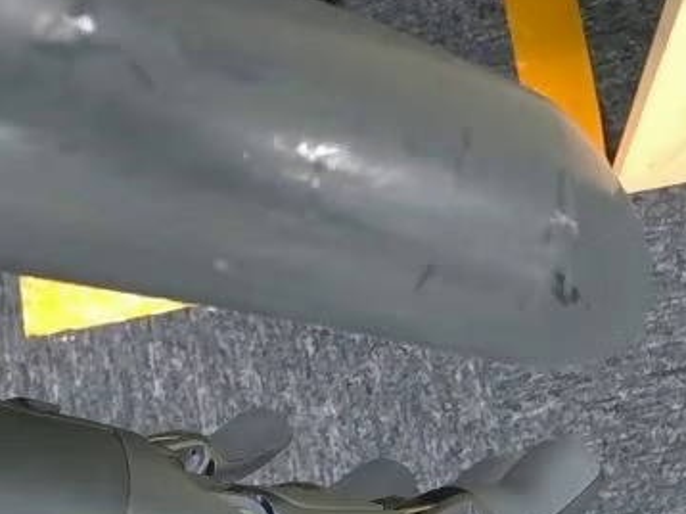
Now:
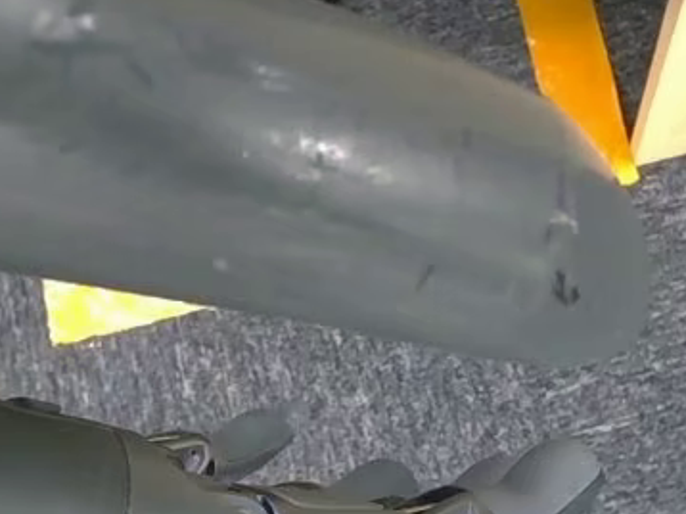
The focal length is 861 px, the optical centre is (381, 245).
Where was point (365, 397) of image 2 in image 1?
[333, 408]
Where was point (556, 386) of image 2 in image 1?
[523, 408]
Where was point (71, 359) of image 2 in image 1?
[44, 352]
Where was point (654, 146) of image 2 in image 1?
[634, 177]
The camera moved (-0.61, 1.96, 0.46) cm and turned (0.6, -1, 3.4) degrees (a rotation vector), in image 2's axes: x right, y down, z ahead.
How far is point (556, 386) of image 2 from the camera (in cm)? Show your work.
Match in image 1: (523, 408)
Lens distortion: small
With the camera's turn undone = (523, 408) rotated by (-0.6, 1, -3.4) degrees = (549, 409)
Disparity in y = 409 − 386 = 23 px
Pixels from centre = 409 − 245 = 164 px
Depth = (focal length × move down − pixels from centre × move ahead) / disparity = (861 × 1.96 − 164 × 0.46) / 23 = (1687.56 − 75.44) / 23 = 1612.12 / 23 = 70.1 cm
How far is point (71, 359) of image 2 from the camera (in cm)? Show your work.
Match in image 1: (44, 352)
Lens distortion: small
With the camera's turn undone = (44, 352) rotated by (-0.6, 1, -3.4) degrees = (68, 380)
Disparity in y = 380 − 359 = 21 px
Pixels from centre = 380 − 245 = 135 px
Depth = (focal length × move down − pixels from centre × move ahead) / disparity = (861 × 1.96 − 135 × 0.46) / 21 = (1687.56 − 62.1) / 21 = 1625.46 / 21 = 77.4 cm
